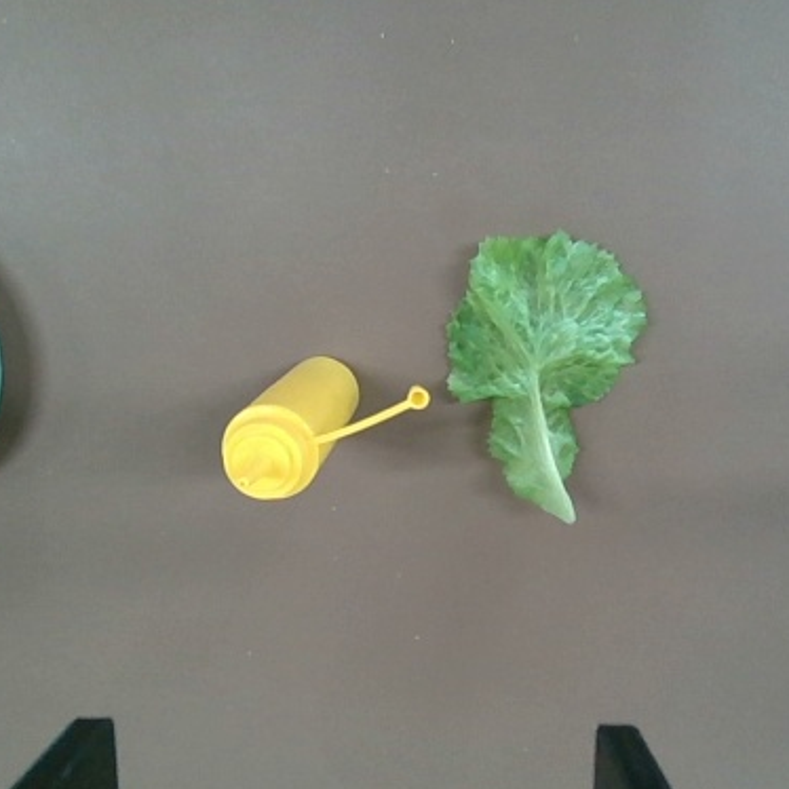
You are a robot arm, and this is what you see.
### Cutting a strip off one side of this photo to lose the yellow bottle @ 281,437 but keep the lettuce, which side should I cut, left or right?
Left.

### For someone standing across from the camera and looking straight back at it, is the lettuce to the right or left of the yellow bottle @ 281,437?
Left.

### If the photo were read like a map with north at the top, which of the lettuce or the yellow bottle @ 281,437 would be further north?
The lettuce.

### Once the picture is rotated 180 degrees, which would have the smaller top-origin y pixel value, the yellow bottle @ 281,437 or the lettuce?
The yellow bottle.

